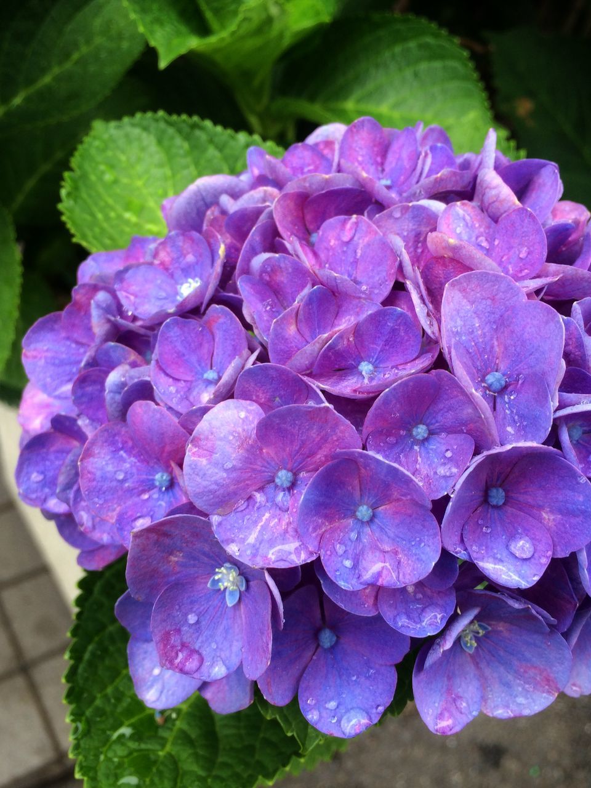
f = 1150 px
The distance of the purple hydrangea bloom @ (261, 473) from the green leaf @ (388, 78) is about 24.7 centimeters.
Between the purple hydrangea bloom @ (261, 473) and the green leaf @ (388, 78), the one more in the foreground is the purple hydrangea bloom.
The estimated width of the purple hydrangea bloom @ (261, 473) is 4.0 centimeters.
